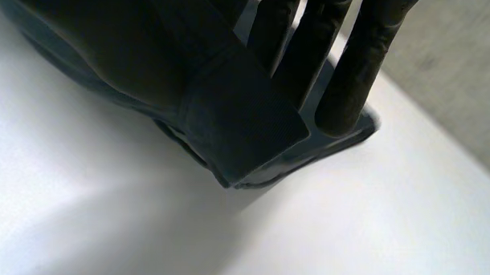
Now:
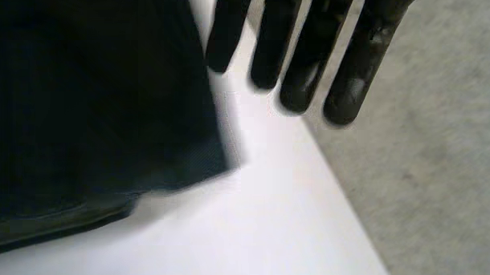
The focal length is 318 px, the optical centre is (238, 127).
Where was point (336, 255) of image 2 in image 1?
[473, 210]
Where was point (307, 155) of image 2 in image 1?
[423, 131]
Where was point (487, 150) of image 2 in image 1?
out of view
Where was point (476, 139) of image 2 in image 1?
out of view
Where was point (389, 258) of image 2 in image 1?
out of view
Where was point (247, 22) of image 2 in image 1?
[340, 34]
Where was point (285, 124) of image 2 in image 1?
[396, 110]
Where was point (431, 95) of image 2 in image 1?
out of view
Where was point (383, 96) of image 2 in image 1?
[488, 61]
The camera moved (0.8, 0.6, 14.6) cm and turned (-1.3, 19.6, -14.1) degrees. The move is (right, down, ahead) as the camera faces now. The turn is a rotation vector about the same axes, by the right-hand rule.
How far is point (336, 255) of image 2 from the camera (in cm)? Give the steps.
Same point in image 1: (473, 210)
Lens distortion: small
With the camera's turn undone = (473, 210) rotated by (1.3, -19.6, 14.1) degrees = (314, 225)
Shift in y = 225 - 255 = -30 px
Pixels from centre = 225 - 127 = 98 px
Depth = (focal length × move down - pixels from centre × move ahead) / shift = (318 × 0.6 - 98 × 14.6) / (-30) = (190.8 - 1430.8) / (-30) = -1240 / (-30) = 41.3 cm
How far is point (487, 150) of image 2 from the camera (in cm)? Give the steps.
Same point in image 1: out of view, so can't triangulate
Estimated depth ≈ 47.0 cm
